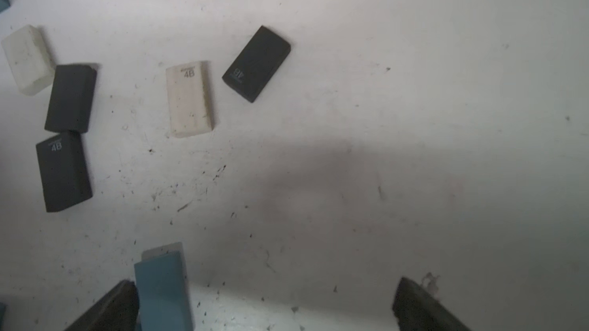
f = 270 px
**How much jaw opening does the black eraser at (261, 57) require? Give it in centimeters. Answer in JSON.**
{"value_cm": 2.6}

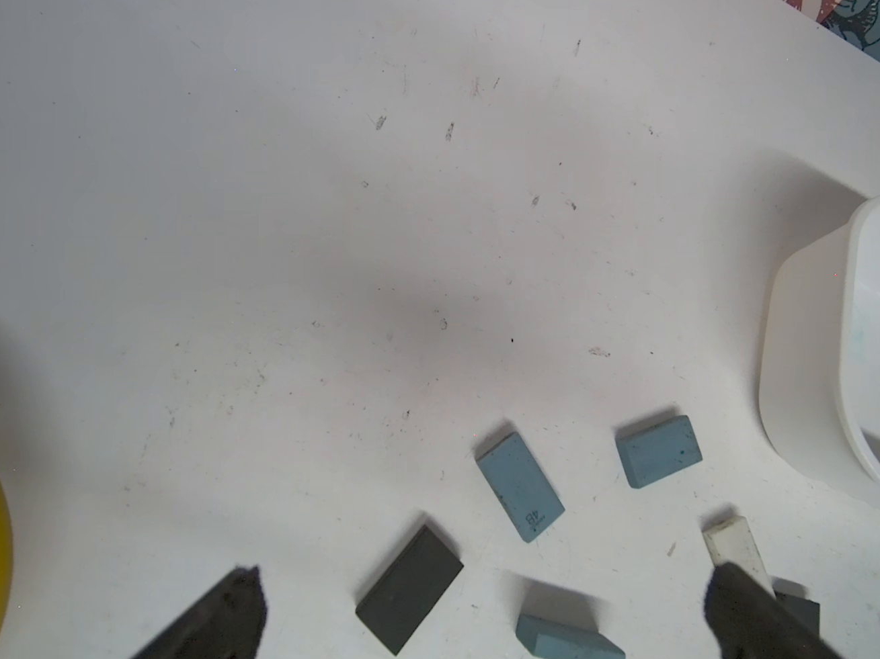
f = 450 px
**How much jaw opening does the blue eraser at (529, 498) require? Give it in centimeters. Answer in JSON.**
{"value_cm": 2.5}

